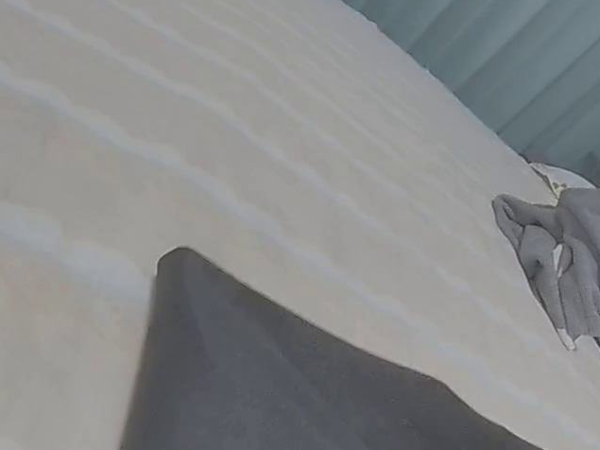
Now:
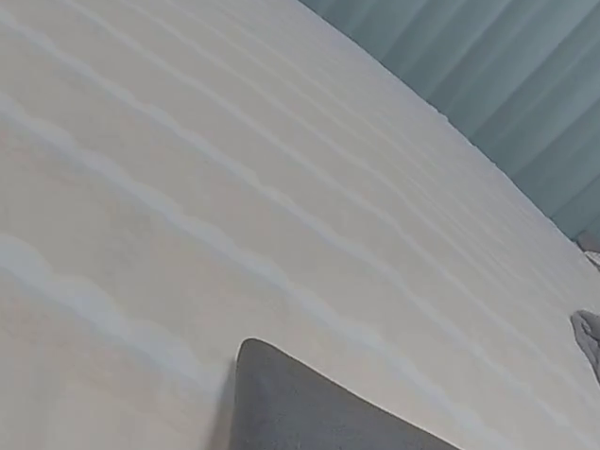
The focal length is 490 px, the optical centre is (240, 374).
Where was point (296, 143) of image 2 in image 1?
[140, 4]
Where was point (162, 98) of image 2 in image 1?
out of view
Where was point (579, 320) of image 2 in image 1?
[502, 204]
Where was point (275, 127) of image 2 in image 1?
out of view
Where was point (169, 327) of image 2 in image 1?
out of view
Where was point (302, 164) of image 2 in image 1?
[140, 20]
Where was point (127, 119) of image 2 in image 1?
out of view
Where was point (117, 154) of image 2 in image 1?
out of view
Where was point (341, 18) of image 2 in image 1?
out of view
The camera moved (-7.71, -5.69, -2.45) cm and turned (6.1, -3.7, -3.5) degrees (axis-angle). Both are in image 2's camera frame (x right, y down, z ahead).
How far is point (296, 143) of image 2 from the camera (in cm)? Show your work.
Same point in image 1: (140, 4)
Lens distortion: too large to triangulate
Depth ≈ 34.4 cm
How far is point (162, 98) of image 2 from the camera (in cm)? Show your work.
Same point in image 1: out of view, so can't triangulate
Depth ≈ 27.0 cm
